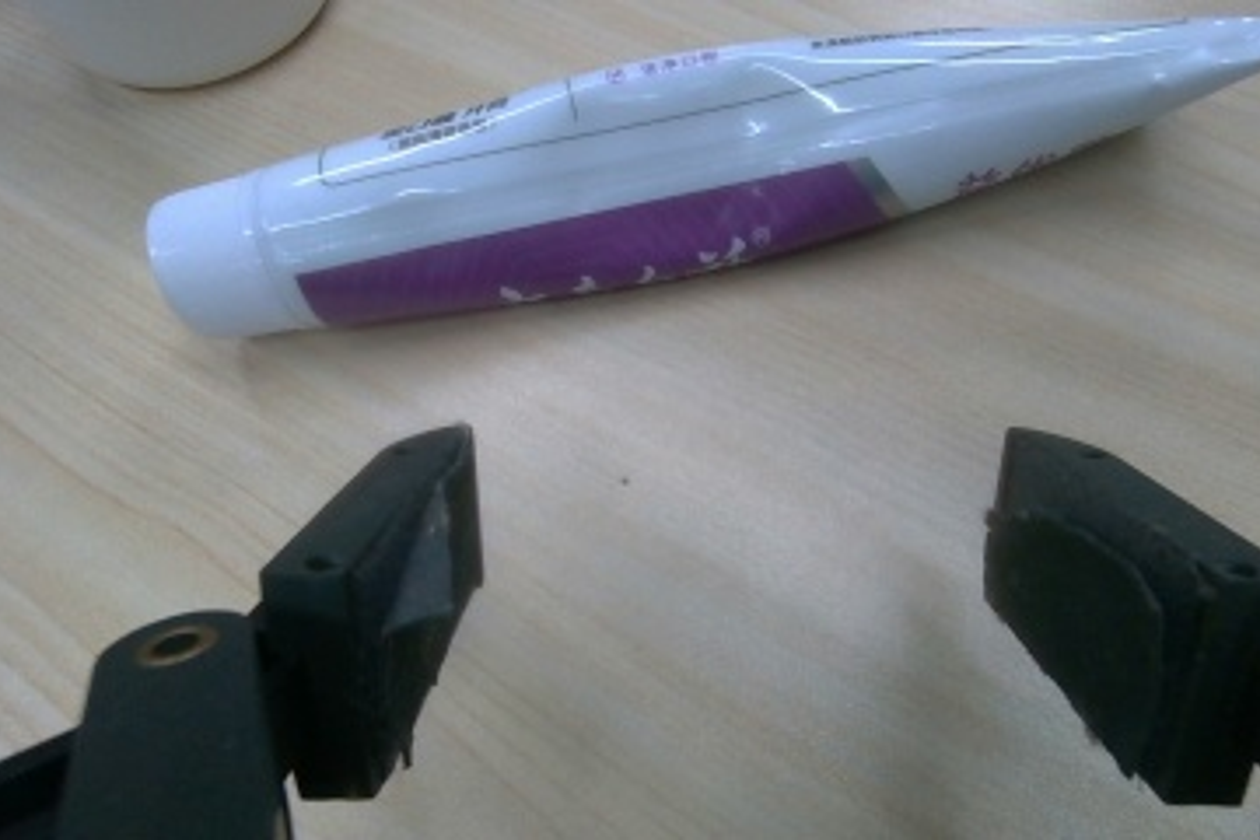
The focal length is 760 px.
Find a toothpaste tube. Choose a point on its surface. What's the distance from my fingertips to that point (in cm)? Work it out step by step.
Where the fingertips would meet: at (723, 464), depth ≈ 11.2 cm
Toothpaste tube: at (677, 166), depth ≈ 13.3 cm
Forward = object depth − fingertip depth = 13.3 − 11.2 = 2.1 cm
Right of the fingertips ≈ -0.6 cm
Down from the fingertips ≈ -5.1 cm
Total distance = √(forward² + right² + down²) = √(2.1² + (-0.6)² + (-5.1)²) = 5.5 cm
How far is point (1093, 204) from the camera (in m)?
0.159
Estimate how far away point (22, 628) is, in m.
0.126
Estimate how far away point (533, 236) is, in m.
0.135
